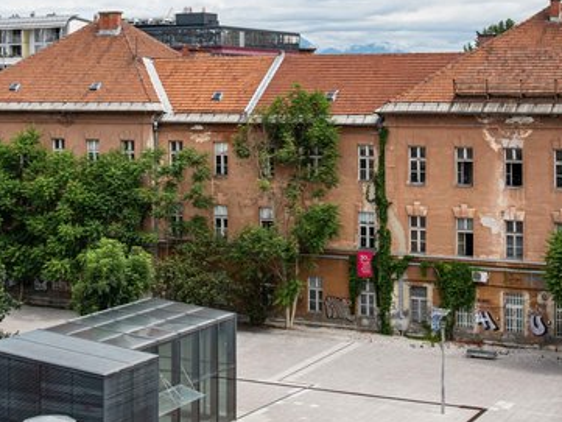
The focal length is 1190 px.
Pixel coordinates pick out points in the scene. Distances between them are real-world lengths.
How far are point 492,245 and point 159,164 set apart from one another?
50.0ft

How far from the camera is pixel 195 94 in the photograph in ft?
176

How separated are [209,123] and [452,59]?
10762mm

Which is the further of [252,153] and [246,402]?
[252,153]

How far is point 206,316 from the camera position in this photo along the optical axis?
3472 cm

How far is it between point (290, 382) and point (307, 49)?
30.3 metres

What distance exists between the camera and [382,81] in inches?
1978

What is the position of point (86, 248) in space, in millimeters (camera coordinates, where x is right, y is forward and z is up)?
(-8311, 51623, -1606)

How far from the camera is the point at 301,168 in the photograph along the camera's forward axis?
49.2 m

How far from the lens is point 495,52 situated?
155 feet

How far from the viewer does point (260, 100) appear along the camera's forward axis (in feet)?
170

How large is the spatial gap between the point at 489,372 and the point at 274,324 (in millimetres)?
11500

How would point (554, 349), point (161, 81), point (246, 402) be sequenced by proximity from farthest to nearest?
1. point (161, 81)
2. point (554, 349)
3. point (246, 402)

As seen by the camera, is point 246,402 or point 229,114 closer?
point 246,402

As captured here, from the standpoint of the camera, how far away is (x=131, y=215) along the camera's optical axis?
51.3m

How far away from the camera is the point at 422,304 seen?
47.5 metres

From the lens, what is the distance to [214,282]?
158 ft

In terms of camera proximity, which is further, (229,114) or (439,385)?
(229,114)

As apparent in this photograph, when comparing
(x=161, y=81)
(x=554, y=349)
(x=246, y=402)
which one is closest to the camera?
(x=246, y=402)

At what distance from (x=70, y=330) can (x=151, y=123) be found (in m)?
22.3

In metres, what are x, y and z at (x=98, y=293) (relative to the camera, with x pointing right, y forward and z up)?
(-5.99, 39.68, -2.72)

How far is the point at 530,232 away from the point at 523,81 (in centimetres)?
579

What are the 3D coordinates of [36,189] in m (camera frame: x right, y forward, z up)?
(-10.56, 52.42, 0.93)
